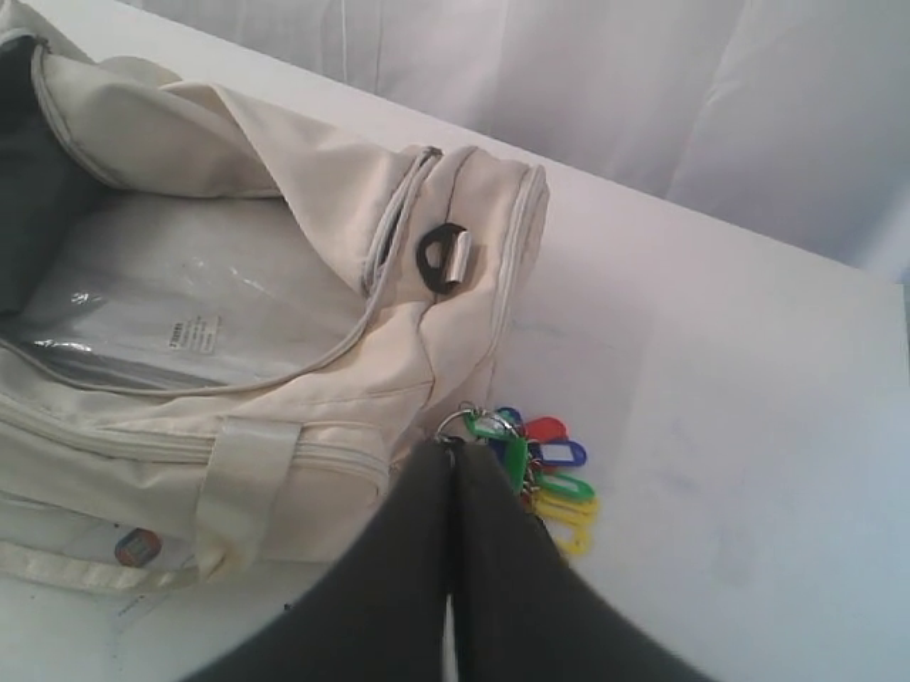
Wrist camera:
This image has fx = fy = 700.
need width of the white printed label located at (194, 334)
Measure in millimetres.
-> 30 millimeters.
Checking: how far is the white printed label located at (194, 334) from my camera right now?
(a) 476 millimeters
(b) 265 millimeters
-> a
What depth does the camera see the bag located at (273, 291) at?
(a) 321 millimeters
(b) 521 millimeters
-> b
